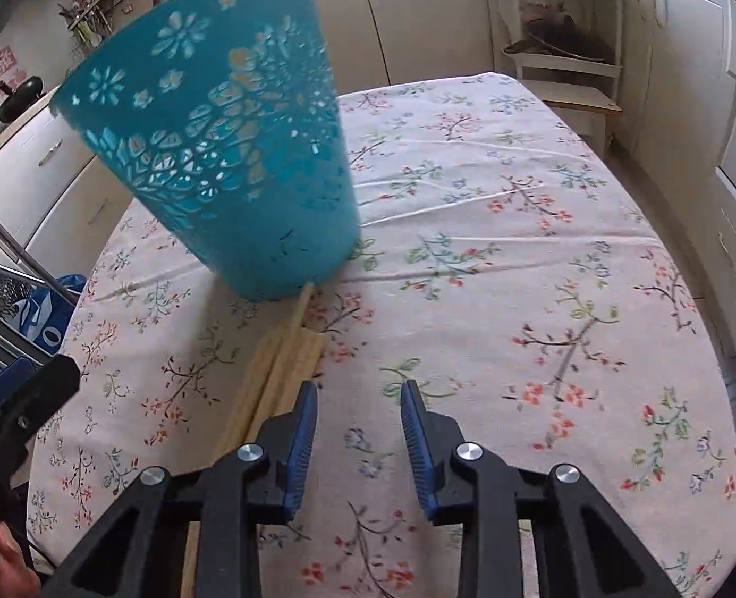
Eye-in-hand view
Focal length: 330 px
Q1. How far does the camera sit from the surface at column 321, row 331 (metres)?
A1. About 0.167 metres

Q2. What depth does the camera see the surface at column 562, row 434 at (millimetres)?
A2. About 109 millimetres

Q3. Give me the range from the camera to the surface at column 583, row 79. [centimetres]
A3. About 64.5 centimetres

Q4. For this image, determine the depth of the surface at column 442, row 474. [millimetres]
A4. About 69 millimetres

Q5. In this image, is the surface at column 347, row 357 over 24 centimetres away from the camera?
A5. No

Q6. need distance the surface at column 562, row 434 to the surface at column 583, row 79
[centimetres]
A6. About 105.4 centimetres

